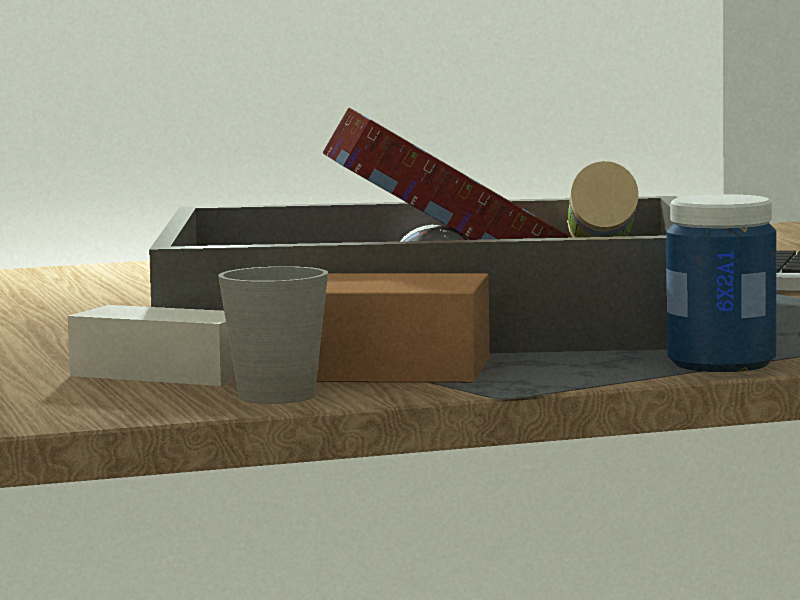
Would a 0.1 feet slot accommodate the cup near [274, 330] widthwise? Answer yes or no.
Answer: No
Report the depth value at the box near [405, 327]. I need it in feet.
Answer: 5.1
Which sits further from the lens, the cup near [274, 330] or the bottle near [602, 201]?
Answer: bottle
